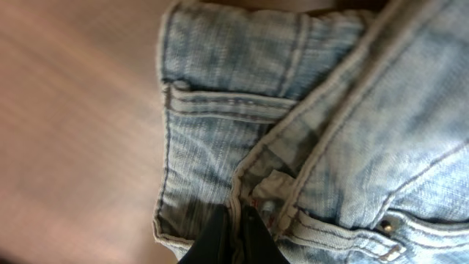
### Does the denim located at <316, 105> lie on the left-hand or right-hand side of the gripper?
Right

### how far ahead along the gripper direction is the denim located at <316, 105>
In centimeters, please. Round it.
2 cm

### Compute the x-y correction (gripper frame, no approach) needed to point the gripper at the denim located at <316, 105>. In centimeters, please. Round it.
Right 3 cm and up 4 cm

